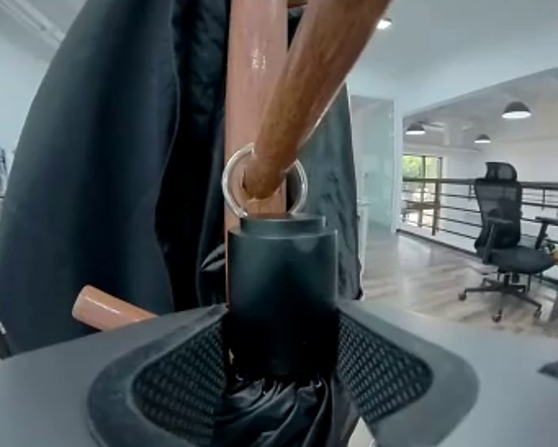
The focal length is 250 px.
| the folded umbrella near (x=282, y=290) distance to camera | 9.5 centimetres |
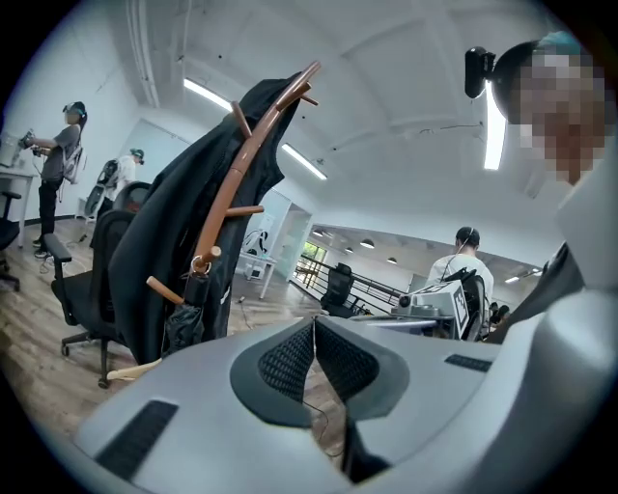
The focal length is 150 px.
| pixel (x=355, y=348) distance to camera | 6.4 centimetres |
